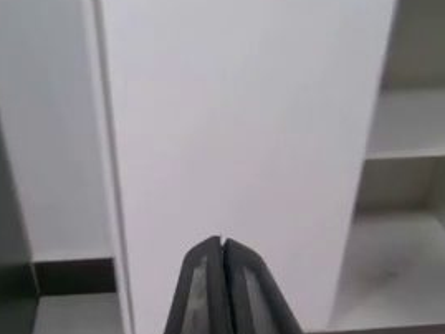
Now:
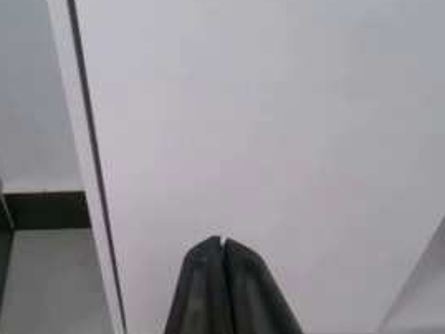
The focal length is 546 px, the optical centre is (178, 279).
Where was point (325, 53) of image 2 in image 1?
[252, 99]
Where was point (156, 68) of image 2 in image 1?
[153, 112]
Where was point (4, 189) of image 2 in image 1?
[33, 258]
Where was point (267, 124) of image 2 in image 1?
[223, 148]
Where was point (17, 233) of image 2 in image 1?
[42, 299]
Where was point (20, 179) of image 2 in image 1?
[47, 250]
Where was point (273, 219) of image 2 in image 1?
[236, 222]
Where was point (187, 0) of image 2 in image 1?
[169, 69]
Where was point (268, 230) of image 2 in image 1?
[234, 232]
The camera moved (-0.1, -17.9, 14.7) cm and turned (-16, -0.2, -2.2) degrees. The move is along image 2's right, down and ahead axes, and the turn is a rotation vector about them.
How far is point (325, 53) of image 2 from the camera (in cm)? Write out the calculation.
Same point in image 1: (252, 99)
Lens distortion: small
With the camera's turn undone = (252, 99) rotated by (16, 0.2, 2.2) degrees = (276, -89)
Disparity in y = -89 - 53 = -142 px
Pixels from centre = -89 - 279 = -368 px
Depth = (focal length * move down - pixels from centre * move ahead) / disparity = (546 * (-17.9) - (-368) * 14.7) / (-142) = (-9773.4 - (-5409.6)) / (-142) = -4363.8 / (-142) = 30.7 cm
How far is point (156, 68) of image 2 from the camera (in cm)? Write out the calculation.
Same point in image 1: (153, 112)
Lens distortion: small
With the camera's turn undone = (153, 112) rotated by (16, 0.2, 2.2) degrees = (162, -77)
Disparity in y = -77 - 68 = -145 px
Pixels from centre = -77 - 279 = -356 px
Depth = (focal length * move down - pixels from centre * move ahead) / disparity = (546 * (-17.9) - (-356) * 14.7) / (-145) = (-9773.4 - (-5233.2)) / (-145) = -4540.2 / (-145) = 31.3 cm
